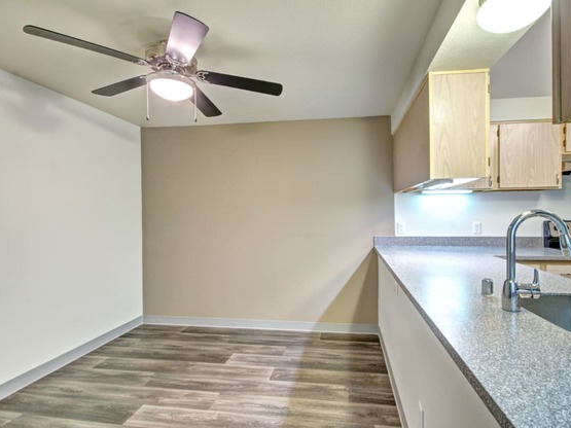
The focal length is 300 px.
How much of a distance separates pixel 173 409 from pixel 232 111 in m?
2.66

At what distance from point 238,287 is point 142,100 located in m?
2.20

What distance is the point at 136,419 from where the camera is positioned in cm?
205

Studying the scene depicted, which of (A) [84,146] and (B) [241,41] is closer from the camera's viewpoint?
(B) [241,41]

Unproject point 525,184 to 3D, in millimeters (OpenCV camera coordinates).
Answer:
(2170, -265, 2594)

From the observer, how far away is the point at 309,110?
3129 millimetres

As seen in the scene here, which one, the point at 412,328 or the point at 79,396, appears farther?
the point at 79,396

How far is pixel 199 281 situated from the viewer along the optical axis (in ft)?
12.0

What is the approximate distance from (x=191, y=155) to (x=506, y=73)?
330cm

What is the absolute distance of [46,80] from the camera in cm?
256

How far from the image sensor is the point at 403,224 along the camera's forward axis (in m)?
3.21

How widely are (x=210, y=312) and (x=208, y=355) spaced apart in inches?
30.3

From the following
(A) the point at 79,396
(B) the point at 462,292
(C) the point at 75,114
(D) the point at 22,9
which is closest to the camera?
(B) the point at 462,292

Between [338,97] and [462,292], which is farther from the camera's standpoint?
[338,97]

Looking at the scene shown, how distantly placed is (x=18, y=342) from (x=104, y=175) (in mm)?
1630

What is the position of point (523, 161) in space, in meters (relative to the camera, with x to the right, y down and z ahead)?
(2.15, -0.48, 2.60)

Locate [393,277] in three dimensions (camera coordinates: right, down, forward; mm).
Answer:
(745, 434, 2018)

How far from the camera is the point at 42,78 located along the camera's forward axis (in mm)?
2519

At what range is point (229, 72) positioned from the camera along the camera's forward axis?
2.34 meters

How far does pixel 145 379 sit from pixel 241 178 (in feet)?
7.05

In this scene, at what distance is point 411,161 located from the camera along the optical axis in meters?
2.37

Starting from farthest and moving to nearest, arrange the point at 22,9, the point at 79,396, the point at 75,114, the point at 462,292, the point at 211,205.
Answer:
1. the point at 211,205
2. the point at 75,114
3. the point at 79,396
4. the point at 22,9
5. the point at 462,292

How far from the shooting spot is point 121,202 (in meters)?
3.49
